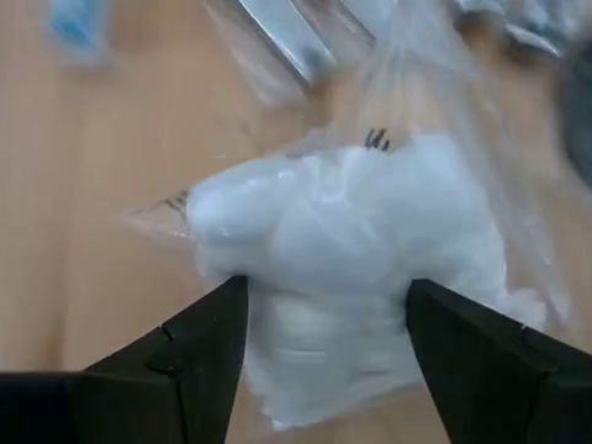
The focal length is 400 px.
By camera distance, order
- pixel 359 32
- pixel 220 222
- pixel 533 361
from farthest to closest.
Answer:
1. pixel 359 32
2. pixel 220 222
3. pixel 533 361

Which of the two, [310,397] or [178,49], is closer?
[310,397]

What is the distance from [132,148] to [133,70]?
2.6 centimetres

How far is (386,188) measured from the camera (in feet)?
0.345

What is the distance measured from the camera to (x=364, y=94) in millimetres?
121

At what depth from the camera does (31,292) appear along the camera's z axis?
12.3cm

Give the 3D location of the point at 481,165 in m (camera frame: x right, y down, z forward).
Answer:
(0.054, -0.016, 0.117)

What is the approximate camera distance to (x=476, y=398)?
0.241ft

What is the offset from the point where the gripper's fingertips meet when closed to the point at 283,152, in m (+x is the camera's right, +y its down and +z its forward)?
(-0.012, -0.040, 0.012)

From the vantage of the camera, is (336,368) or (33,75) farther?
(33,75)

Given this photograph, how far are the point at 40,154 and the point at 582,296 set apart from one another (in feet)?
0.561

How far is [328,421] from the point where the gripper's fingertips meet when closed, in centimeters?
3.8

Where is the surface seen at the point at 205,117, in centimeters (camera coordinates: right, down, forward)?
(-2.9, -3.3, 12.5)

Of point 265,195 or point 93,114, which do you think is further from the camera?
point 93,114

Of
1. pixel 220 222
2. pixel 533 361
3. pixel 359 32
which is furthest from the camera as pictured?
pixel 359 32

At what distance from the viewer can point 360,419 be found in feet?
0.369

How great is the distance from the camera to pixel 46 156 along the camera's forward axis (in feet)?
0.418

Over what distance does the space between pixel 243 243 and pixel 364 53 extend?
0.070 metres

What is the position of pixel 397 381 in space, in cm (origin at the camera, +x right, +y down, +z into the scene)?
(2.8, 4.4, 10.9)

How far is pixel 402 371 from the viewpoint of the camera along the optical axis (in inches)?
4.29

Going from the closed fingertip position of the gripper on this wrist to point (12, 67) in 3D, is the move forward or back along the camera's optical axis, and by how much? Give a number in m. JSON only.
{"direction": "forward", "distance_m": 0.022}

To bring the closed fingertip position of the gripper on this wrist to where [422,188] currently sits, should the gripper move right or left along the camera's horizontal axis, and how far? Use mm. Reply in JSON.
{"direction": "right", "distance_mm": 25}

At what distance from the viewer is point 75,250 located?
124mm

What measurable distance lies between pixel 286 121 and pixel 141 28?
0.059 m

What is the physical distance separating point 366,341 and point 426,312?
2.1 centimetres

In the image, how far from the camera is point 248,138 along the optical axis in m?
0.123

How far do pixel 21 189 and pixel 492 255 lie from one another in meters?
0.147
